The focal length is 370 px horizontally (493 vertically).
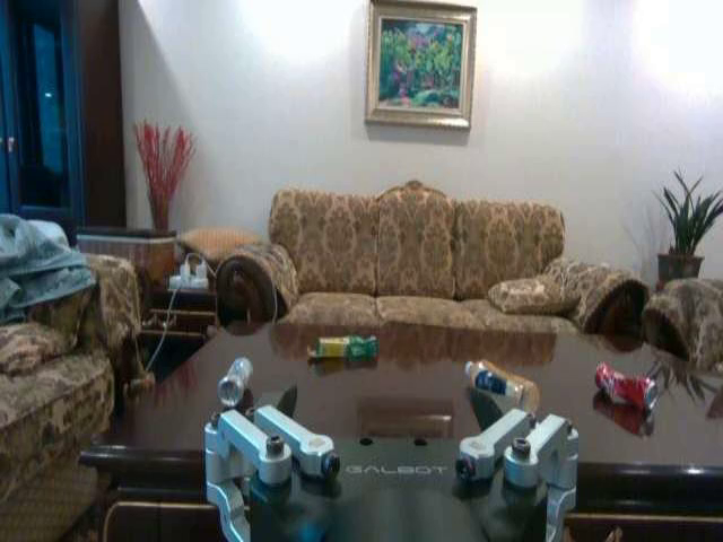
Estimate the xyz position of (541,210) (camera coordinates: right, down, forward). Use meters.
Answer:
(1.223, -0.326, 2.551)

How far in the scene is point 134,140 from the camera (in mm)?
2755

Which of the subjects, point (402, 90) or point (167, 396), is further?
point (402, 90)

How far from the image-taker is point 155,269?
210.2 cm

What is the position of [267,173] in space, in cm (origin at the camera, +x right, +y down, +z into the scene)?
(-75.9, -57.1, 279.8)

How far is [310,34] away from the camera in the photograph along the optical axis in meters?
2.72

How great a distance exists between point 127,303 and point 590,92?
3176 mm

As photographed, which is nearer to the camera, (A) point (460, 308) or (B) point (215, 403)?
(B) point (215, 403)

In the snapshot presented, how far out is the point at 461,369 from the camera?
1.14m

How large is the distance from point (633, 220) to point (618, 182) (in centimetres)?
26.0

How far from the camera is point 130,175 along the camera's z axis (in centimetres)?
277.8

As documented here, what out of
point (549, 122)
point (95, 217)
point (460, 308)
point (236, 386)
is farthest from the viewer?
point (549, 122)

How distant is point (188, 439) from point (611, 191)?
10.445 ft

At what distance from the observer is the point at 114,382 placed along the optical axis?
4.305 ft

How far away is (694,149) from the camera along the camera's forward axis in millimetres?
2826

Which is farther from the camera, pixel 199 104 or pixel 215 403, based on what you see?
pixel 199 104

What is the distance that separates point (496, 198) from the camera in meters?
2.84

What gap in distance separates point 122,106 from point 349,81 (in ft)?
5.56

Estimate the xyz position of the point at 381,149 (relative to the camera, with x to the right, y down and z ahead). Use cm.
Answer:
(11.2, -70.7, 280.4)

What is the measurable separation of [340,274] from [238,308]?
2.467 ft

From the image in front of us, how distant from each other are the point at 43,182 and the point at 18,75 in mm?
511

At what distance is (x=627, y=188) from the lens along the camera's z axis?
9.318 feet

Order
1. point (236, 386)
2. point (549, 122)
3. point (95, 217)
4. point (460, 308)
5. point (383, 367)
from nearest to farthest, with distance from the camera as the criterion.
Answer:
point (236, 386) < point (383, 367) < point (460, 308) < point (95, 217) < point (549, 122)
